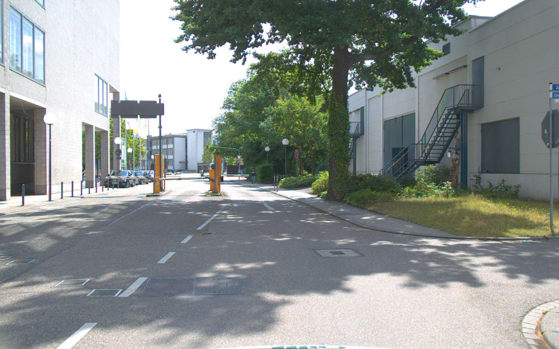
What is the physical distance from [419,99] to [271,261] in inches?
945

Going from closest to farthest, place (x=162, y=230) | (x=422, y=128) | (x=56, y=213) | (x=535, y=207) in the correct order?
(x=162, y=230)
(x=535, y=207)
(x=56, y=213)
(x=422, y=128)

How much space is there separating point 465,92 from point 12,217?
20804mm

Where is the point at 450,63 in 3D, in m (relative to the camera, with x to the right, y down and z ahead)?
(9.07, -5.65, 25.67)

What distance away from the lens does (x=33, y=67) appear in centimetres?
2518

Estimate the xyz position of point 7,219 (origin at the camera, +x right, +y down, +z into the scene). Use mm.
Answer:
(-8623, 1410, 14631)

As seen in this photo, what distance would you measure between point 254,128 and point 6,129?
37.2 metres

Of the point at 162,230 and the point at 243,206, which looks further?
the point at 243,206

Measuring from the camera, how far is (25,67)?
82.0 feet

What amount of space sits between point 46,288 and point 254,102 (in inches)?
2077

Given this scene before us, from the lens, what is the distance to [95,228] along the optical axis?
38.1ft

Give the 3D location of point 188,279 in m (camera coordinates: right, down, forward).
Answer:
(-1.33, 1.44, 6.56)

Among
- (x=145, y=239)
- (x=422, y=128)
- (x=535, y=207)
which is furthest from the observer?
(x=422, y=128)

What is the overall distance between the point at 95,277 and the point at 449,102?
75.8 feet

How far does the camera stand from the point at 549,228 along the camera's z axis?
11.3m

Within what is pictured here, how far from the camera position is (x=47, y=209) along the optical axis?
17.7 meters

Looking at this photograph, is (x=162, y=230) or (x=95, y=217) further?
(x=95, y=217)

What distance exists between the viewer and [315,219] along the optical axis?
13897 mm

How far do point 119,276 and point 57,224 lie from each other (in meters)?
7.27

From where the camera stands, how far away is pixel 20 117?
3087 centimetres

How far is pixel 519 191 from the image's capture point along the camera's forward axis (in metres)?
19.5

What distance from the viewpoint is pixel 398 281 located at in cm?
646

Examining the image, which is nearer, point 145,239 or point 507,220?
point 145,239
